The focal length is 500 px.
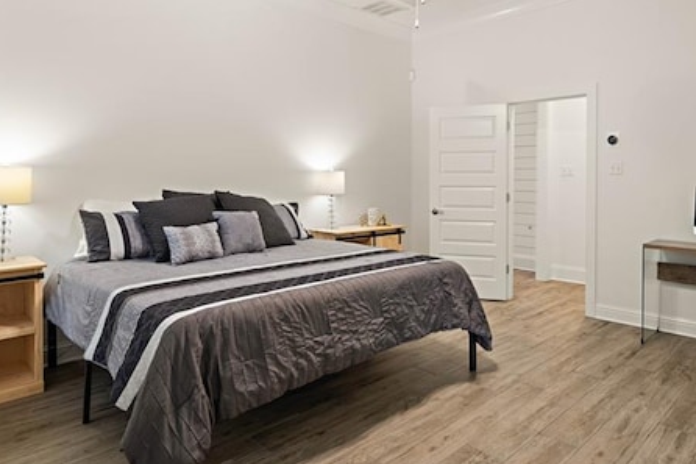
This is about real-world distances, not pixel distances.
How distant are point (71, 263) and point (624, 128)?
14.2 feet

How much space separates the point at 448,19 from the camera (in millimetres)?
5321

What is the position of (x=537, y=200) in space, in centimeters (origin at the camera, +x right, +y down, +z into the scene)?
(242, -40, 617)

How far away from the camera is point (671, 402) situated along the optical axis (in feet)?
8.92

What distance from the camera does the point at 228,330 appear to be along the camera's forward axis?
2168 mm

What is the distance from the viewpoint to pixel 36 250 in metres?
3.54

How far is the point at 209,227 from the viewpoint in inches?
137

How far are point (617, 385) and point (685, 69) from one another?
100 inches

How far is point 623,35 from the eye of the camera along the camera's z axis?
401 cm

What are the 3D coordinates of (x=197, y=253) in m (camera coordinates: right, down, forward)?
(-0.94, 0.13, 3.30)

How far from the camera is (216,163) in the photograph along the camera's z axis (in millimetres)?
4370

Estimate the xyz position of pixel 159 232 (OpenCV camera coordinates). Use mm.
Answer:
(-1196, -8, 3366)

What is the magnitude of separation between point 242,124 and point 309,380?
109 inches

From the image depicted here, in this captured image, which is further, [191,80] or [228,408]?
[191,80]

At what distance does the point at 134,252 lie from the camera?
3.44m

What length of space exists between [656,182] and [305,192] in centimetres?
316

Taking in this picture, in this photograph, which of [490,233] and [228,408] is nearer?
[228,408]

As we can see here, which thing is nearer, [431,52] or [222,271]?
[222,271]

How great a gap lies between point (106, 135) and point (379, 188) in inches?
112

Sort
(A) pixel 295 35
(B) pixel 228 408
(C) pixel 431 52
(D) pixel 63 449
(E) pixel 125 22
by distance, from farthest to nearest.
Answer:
(C) pixel 431 52
(A) pixel 295 35
(E) pixel 125 22
(D) pixel 63 449
(B) pixel 228 408

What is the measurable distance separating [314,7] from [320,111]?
1.01m

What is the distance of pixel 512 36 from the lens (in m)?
4.84

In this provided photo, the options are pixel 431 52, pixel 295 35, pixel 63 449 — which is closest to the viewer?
pixel 63 449
